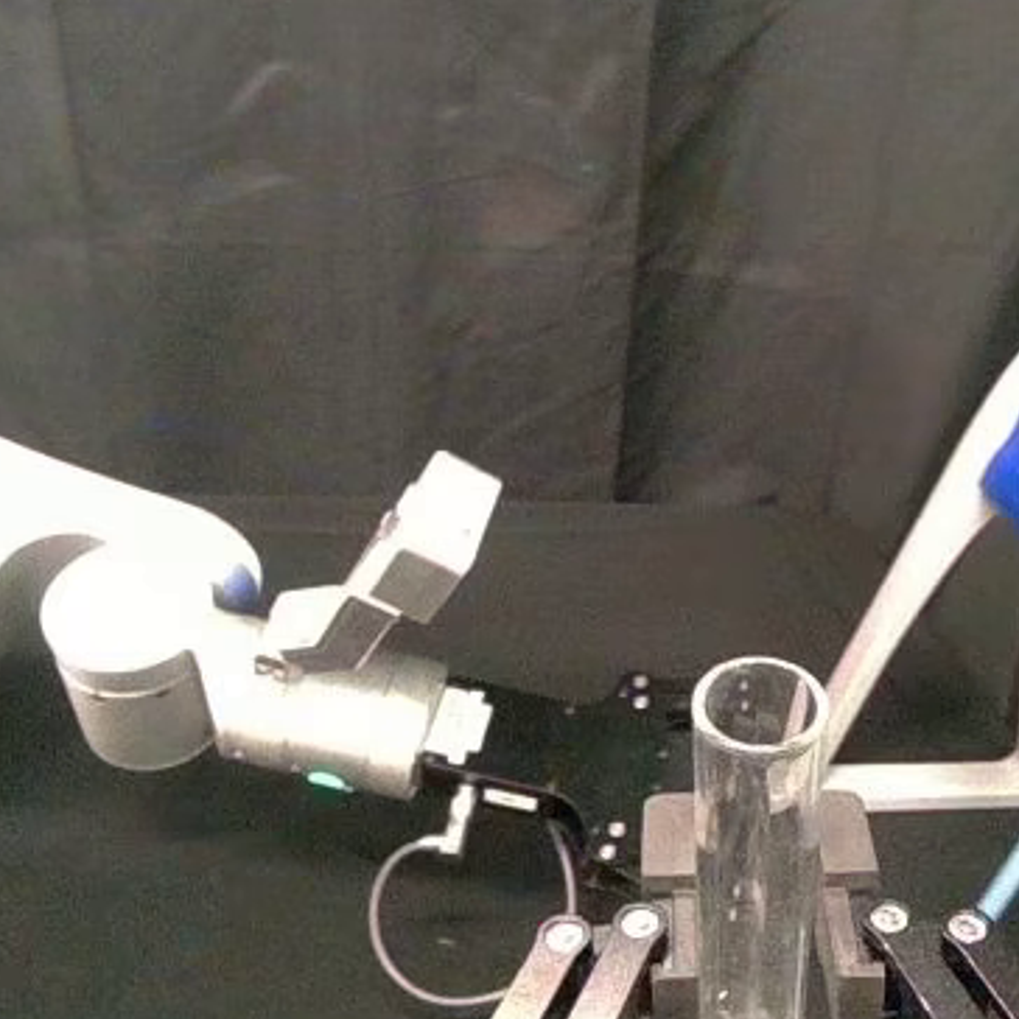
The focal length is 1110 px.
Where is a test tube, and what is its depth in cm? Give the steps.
Location: (757, 709)
Edge pixels: (698, 855), (818, 855)
Size in pixels = 818 - 698 = 120 px
Real size ≈ 1.8 cm
Distance from the camera = focal length · real size / size in pixels = 1110 · 1.8 / 120 = 16.6 cm
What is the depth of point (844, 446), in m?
0.93
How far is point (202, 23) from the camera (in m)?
0.69
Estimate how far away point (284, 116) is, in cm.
72.3
